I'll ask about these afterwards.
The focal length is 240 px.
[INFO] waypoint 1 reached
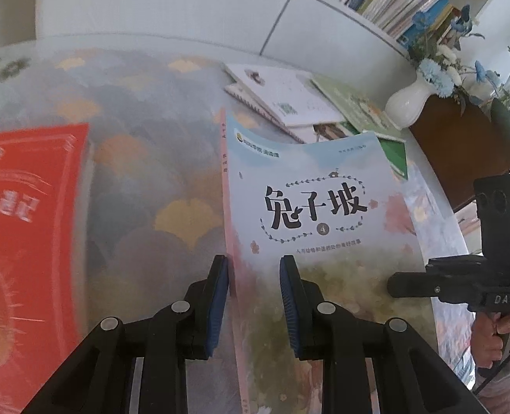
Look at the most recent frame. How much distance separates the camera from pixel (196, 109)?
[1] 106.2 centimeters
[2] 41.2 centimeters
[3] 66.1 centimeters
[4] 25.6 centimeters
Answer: 4
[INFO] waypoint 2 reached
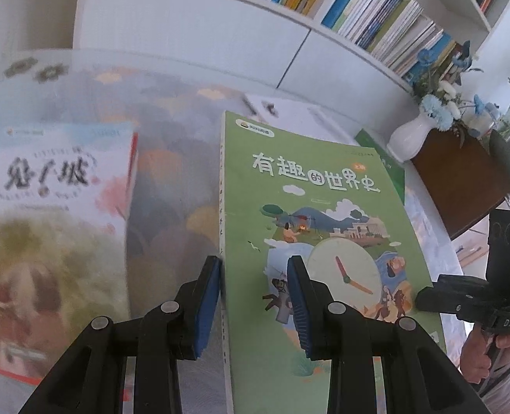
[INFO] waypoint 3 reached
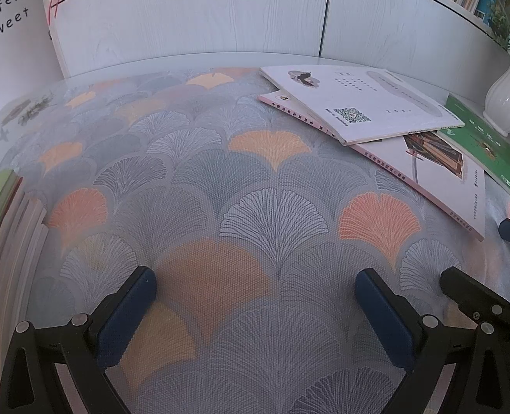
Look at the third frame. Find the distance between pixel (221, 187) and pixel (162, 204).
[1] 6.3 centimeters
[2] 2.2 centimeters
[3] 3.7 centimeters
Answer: 3
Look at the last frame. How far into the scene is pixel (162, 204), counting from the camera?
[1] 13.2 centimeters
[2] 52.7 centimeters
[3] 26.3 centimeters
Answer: 1
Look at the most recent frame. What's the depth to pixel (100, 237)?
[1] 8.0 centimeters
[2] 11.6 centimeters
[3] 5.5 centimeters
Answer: 2
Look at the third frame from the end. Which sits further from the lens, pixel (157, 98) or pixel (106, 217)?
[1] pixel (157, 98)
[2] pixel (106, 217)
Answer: 1
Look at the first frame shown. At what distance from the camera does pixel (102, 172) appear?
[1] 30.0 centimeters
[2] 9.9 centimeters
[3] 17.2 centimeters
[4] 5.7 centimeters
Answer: 3
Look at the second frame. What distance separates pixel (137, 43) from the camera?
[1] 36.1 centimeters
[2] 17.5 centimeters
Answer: 1
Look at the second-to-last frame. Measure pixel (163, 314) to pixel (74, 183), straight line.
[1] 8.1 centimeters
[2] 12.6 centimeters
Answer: 2
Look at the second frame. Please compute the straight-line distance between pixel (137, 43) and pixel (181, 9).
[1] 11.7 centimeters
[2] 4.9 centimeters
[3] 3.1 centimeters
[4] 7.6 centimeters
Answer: 1
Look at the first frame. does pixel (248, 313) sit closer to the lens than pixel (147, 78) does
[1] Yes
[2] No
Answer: 1
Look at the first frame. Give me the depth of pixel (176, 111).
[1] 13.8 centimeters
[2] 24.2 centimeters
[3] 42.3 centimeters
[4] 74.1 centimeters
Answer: 2
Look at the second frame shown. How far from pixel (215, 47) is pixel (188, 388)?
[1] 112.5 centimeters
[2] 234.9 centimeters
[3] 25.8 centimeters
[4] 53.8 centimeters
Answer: 4
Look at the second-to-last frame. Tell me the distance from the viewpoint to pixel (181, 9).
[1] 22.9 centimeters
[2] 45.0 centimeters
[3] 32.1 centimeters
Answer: 3
